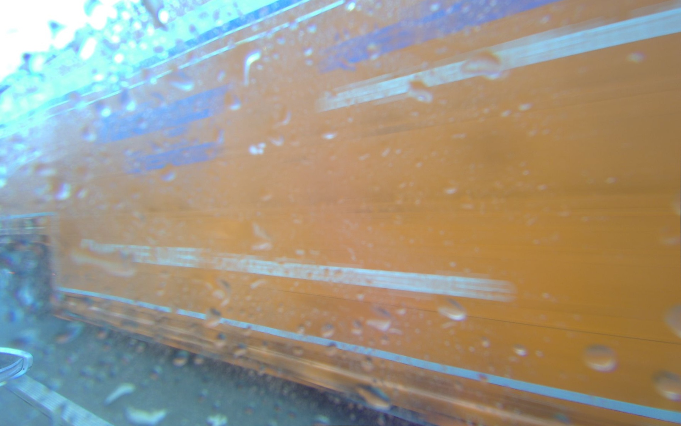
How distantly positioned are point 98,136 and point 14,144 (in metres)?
2.91

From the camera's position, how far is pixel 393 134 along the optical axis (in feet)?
7.82

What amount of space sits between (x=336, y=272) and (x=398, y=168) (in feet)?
2.89

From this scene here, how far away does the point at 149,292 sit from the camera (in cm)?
393

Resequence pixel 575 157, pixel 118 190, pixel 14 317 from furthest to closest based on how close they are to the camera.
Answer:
pixel 14 317 → pixel 118 190 → pixel 575 157

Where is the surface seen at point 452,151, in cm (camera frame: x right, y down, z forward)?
(70, -41, 219)

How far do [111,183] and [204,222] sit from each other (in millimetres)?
1764

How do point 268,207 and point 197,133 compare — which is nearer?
point 268,207

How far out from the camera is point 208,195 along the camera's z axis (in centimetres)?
346

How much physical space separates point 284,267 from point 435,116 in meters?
1.61

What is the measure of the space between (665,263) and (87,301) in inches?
225

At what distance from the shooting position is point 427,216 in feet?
7.42

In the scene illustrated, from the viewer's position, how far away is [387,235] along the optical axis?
241cm

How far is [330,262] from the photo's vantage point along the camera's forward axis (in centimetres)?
267

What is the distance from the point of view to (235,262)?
126 inches

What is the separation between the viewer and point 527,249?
1.94 meters

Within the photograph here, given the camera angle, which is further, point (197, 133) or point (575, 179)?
point (197, 133)

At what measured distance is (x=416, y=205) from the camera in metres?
2.30

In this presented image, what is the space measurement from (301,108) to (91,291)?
387 cm

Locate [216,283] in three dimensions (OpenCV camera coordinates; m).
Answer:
(-1.20, 0.59, 3.34)

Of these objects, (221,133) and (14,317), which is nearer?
(221,133)

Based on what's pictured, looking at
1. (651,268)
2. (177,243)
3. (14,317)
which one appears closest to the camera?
(651,268)

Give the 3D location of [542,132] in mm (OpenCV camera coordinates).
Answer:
(1109, -456, 1912)
